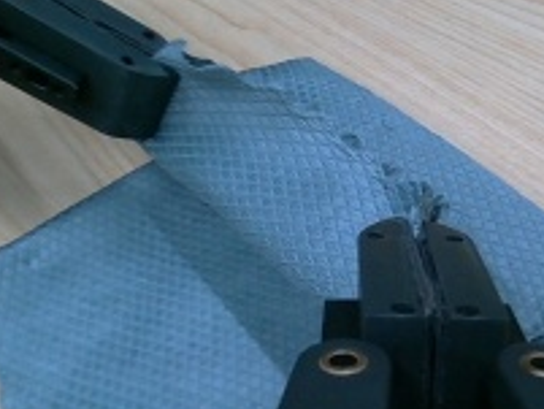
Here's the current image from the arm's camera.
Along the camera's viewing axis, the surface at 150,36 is 16.0 cm out.
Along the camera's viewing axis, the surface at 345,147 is 11.8 cm out.
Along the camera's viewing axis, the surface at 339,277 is 10.6 cm out.
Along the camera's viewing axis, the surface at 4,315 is 17.0 cm out.
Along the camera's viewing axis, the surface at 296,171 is 12.0 cm out.
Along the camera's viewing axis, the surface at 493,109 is 18.9 cm out.
